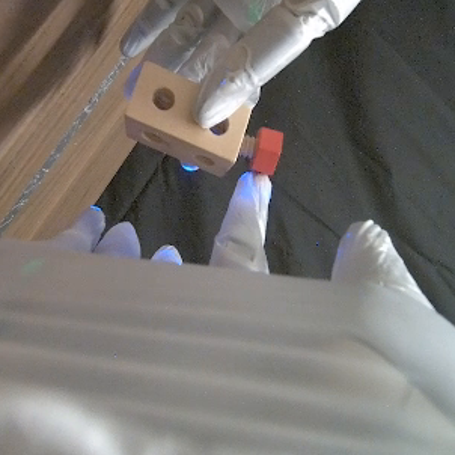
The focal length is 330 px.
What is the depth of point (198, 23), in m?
0.20
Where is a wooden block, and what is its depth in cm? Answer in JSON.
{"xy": [164, 128], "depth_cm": 17.3}
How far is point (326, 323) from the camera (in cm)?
6.5
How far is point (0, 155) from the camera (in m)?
0.23
